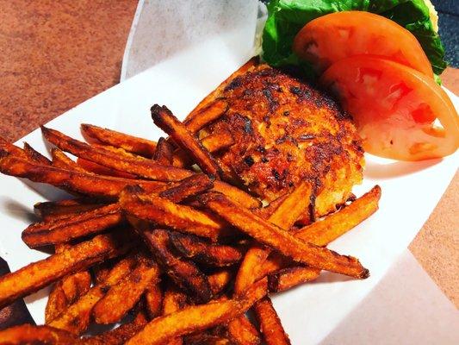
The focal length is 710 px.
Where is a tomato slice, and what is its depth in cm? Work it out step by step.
Position in the image: (358, 40)
Endpoints: (296, 35), (420, 46)
Apparent span = √((420 − 296)² + (46 − 35)²) = 124 px
Actual span ≈ 7.2 cm
Distance from the camera = focal length × actual span ÷ apparent span = 710 × 7.2 ÷ 124 = 41.2 cm
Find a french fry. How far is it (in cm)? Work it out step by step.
Position in the image: (282, 238)
Endpoints: (198, 197), (363, 278)
Apparent span = √((363 − 198)² + (278 − 197)²) = 184 px
Actual span ≈ 8.5 cm
Distance from the camera = focal length × actual span ÷ apparent span = 710 × 8.5 ÷ 184 = 32.8 cm
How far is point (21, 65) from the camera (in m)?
0.49
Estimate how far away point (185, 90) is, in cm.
46.2
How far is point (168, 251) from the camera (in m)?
0.31
